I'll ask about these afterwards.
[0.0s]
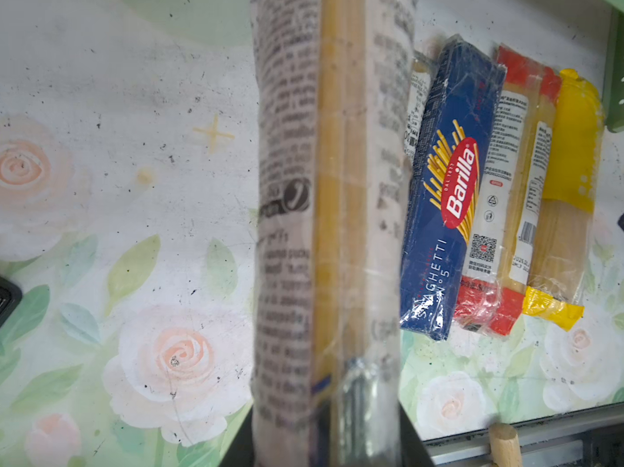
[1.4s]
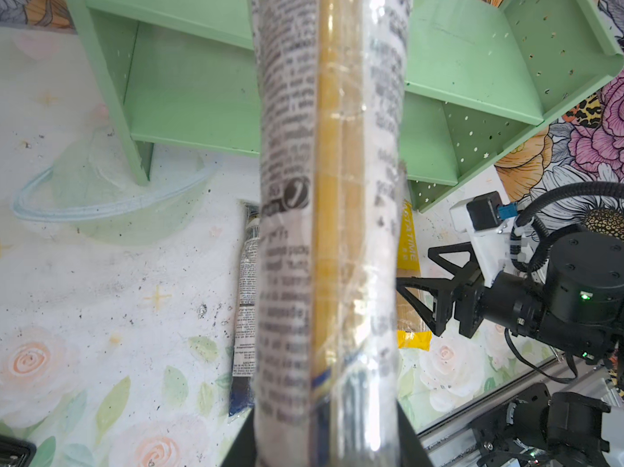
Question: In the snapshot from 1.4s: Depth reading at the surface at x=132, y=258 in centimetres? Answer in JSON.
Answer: {"answer_cm": 42.4}

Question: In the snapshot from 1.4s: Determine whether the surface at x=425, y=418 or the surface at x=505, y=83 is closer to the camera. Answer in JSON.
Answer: {"answer": "surface at x=505, y=83"}

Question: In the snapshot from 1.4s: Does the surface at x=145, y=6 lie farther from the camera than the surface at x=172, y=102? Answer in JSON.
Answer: {"answer": false}

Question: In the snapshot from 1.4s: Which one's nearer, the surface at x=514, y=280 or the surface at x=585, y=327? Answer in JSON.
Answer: {"answer": "surface at x=585, y=327"}

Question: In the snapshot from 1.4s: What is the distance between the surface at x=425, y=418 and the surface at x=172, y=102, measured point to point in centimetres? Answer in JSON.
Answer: {"answer_cm": 56.8}

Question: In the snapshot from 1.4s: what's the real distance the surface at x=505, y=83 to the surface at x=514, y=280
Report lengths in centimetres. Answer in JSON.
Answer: {"answer_cm": 23.3}

